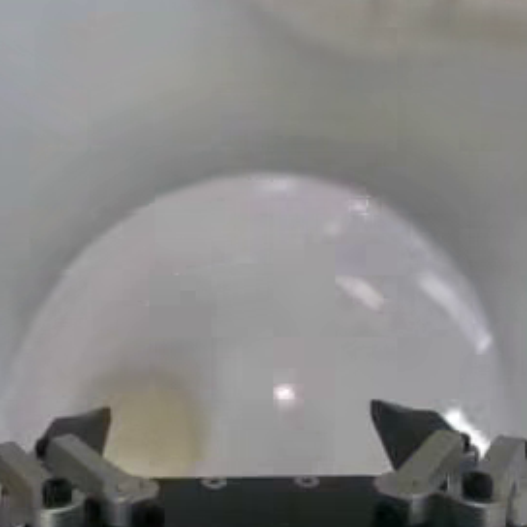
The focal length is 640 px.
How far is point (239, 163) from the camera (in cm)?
40.6
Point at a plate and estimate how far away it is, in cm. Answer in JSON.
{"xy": [250, 291], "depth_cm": 40.1}
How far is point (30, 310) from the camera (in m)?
0.389
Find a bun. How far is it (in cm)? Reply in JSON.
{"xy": [155, 423], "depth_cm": 39.5}
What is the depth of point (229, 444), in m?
0.403
